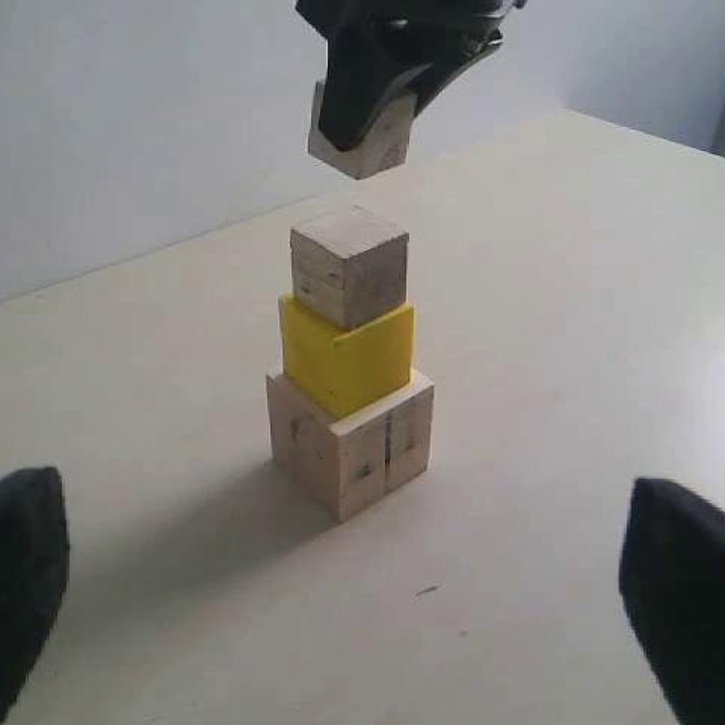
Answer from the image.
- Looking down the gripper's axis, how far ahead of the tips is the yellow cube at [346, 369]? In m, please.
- 0.30 meters.
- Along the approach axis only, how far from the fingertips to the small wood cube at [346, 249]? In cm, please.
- Around 29 centimeters forward.
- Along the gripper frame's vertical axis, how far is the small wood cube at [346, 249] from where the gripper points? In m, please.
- Shift 0.03 meters down.
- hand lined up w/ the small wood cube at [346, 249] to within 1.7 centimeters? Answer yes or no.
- no
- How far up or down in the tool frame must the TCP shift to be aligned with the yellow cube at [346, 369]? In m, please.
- Move 0.10 meters down.
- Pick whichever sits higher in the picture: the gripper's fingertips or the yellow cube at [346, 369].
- The yellow cube at [346, 369] is higher in the picture.
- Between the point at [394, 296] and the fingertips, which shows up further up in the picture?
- In the picture, the point at [394, 296] appears further up.
